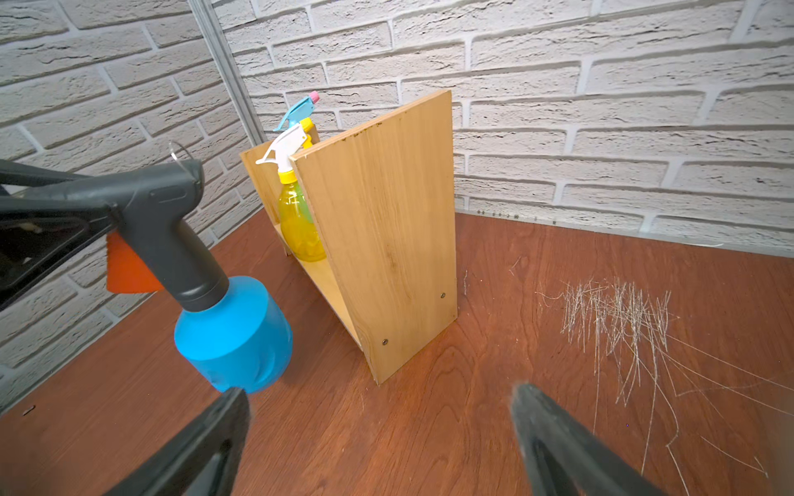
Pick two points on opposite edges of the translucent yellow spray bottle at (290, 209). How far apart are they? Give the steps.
Physical size: about 18.1 cm
Edge pixels: (283, 133), (295, 255)
Apparent size = sqrt((295 - 283)^2 + (255 - 133)^2) = 123 px
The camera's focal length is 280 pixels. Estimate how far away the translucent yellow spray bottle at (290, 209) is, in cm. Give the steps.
Distance = focal length * physical size / apparent size = 280 * 18.1 / 123 = 41.2 cm
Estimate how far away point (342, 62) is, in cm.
58.8
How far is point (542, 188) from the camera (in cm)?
53.9
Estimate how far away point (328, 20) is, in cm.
54.9
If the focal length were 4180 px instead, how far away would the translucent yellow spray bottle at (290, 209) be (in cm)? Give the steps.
Distance = focal length * physical size / apparent size = 4180 * 18.1 / 123 = 615.1 cm
